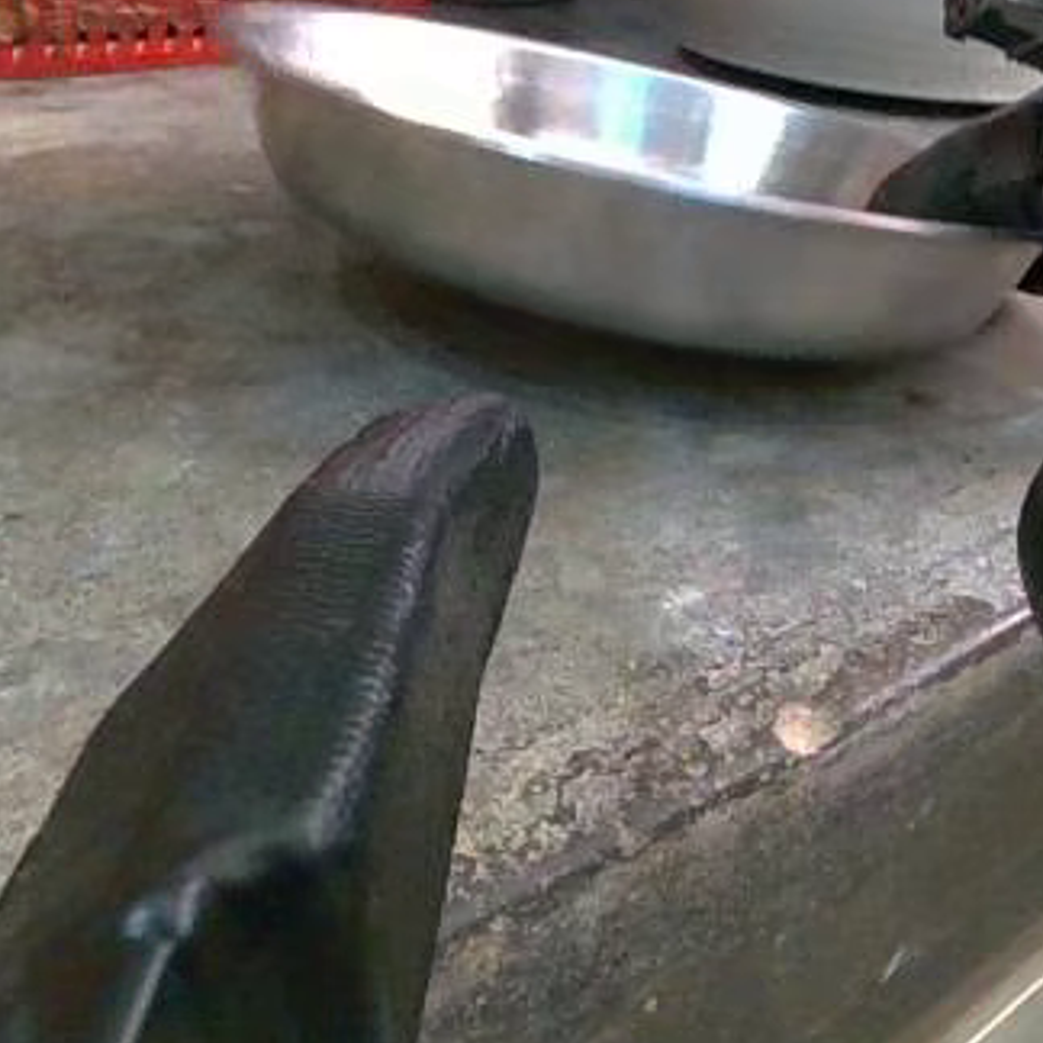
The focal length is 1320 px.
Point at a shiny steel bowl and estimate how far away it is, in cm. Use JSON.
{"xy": [558, 181], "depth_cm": 21.2}
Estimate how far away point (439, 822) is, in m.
0.076
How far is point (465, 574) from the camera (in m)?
0.083
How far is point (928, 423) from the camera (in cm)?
23.7
